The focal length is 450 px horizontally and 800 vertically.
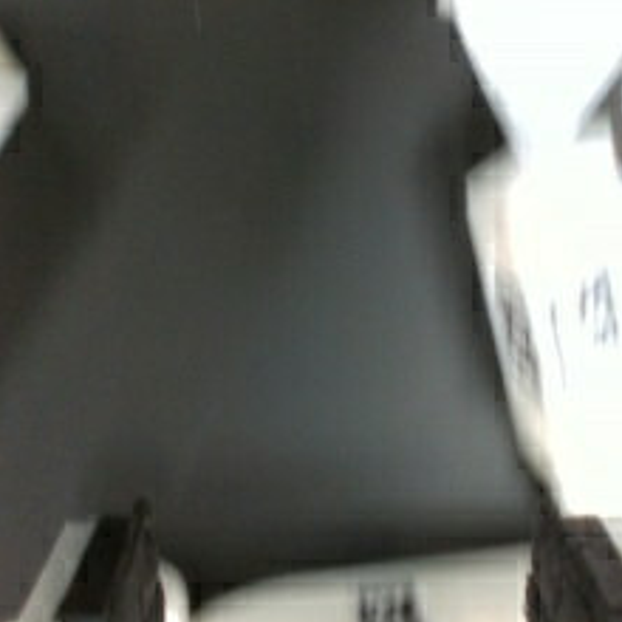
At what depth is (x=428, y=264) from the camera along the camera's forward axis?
0.15 meters

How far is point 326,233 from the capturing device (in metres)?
0.15

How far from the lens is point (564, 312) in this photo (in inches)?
5.04

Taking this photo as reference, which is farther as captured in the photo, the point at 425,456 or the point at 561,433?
the point at 425,456

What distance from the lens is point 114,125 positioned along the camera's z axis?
5.58 inches

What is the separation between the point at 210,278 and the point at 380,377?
0.06m

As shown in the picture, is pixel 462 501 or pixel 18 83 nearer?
pixel 18 83

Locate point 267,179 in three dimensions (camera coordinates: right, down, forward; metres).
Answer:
(-0.014, -0.024, 0.147)

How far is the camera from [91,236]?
0.15 metres

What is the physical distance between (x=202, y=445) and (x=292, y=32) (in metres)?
0.08

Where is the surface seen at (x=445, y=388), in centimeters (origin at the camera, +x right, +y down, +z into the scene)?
(4.9, 1.6, 16.1)

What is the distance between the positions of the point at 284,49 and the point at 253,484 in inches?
3.34

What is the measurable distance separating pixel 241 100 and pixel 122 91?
0.04 meters

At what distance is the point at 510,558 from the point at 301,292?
0.10 meters

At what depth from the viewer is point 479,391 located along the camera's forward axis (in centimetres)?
16.2

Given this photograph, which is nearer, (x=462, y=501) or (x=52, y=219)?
(x=52, y=219)

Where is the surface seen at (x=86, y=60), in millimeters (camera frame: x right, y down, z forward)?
(-69, -43, 139)

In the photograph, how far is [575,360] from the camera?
0.13 metres

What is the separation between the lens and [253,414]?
15.7 cm

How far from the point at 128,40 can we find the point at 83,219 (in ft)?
0.12

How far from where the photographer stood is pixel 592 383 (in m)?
0.13
